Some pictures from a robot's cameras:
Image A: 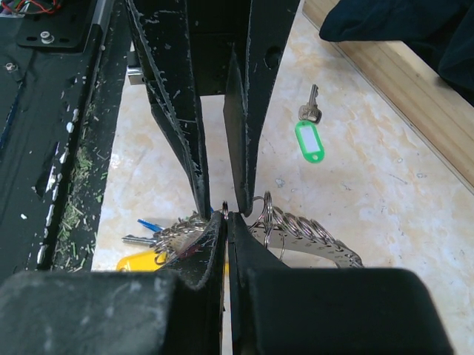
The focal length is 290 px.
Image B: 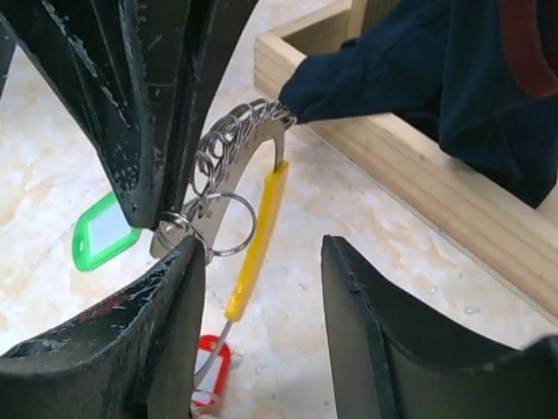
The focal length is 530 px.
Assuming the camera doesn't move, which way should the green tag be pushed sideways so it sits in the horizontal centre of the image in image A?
Left.
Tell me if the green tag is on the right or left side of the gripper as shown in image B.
Left.
